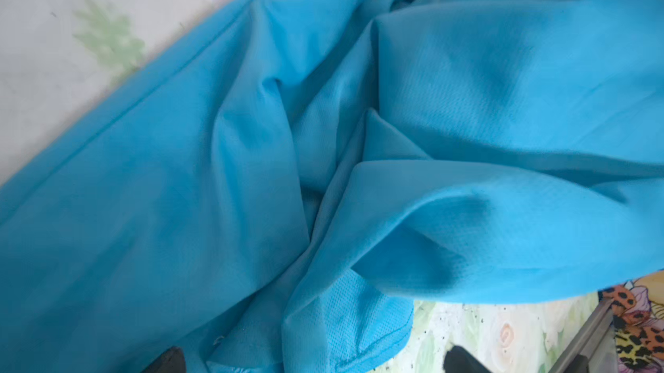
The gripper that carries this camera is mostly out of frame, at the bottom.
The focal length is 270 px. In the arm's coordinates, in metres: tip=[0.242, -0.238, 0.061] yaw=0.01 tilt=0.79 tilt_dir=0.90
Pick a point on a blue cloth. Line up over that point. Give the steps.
Blue cloth: pixel (324, 195)
Spot straight below the gripper: (280, 343)
Error right in the picture ~ 0.024 m
Error up in the picture ~ 0.064 m
Picture right, in the arm's axes = (cos(yaw), sin(yaw)) = (cos(0.01), sin(0.01)) = (1.000, 0.010)
Picture up, in the arm's axes = (-sin(yaw), cos(yaw)) = (-0.010, 1.000)
Move = error right * picture right + error up * picture up = 0.024 * (1.000, 0.010) + 0.064 * (-0.010, 1.000) = (0.023, 0.064) m
New position = tip + move = (0.242, -0.238) + (0.023, 0.064) = (0.265, -0.174) m
Length of the move = sqrt(0.023**2 + 0.064**2) = 0.068 m
Lined up to begin with (within 0.02 m)? 0.068 >= 0.02, so no
